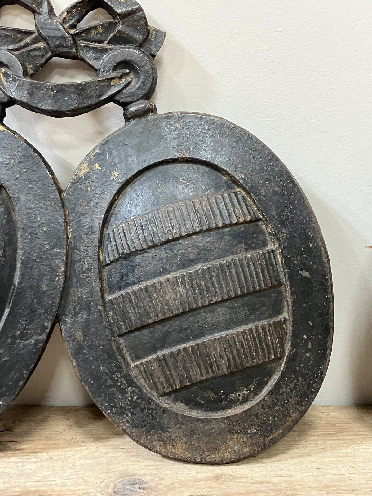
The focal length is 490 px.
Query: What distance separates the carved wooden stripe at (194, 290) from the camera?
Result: ~53.7 centimetres
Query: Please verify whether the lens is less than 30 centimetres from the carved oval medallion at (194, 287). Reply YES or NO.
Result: NO
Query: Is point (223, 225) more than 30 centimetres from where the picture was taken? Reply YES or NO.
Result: YES
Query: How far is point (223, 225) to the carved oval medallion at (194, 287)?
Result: ~7.5 centimetres
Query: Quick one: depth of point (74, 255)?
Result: ~55.4 centimetres
